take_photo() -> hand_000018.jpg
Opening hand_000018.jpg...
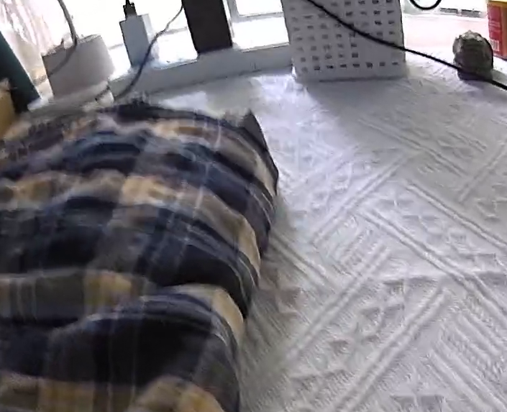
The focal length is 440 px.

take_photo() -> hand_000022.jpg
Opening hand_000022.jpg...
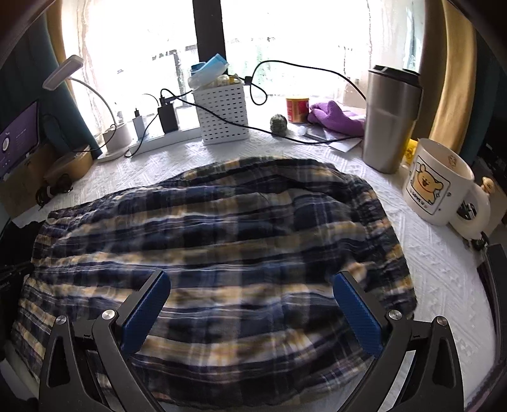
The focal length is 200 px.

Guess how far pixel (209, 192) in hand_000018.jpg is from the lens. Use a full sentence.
From the lens, pixel (209, 192) in hand_000018.jpg is about 6.3 in away.
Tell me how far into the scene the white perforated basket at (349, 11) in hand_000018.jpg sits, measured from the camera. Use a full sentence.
Looking through the camera, the white perforated basket at (349, 11) in hand_000018.jpg is about 12.8 in away.
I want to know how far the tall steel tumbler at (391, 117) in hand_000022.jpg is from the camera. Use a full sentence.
The distance between the camera and the tall steel tumbler at (391, 117) in hand_000022.jpg comes out to 7.3 in.
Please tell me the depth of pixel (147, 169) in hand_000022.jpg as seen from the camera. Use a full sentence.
The estimated depth of pixel (147, 169) in hand_000022.jpg from the camera is 12.8 in.
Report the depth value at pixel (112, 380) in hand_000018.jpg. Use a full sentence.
Pixel (112, 380) in hand_000018.jpg lies at roughly 4.2 in from the camera.
